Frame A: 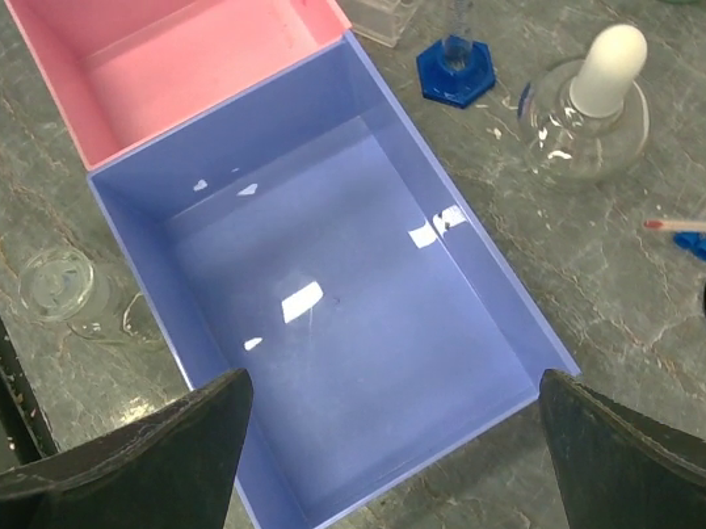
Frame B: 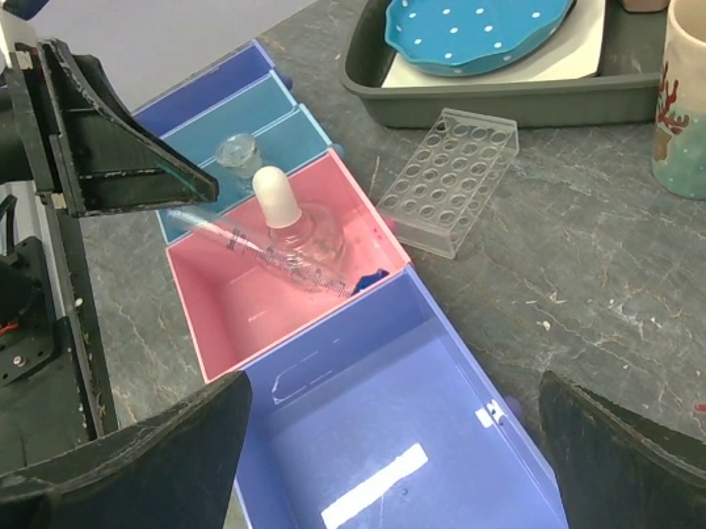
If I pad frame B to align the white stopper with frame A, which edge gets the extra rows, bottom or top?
bottom
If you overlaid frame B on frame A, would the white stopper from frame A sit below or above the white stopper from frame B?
above
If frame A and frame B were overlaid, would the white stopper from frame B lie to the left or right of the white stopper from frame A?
left
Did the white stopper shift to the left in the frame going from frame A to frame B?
yes
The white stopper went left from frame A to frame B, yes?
yes
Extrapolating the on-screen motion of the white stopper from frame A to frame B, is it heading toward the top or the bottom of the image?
the bottom
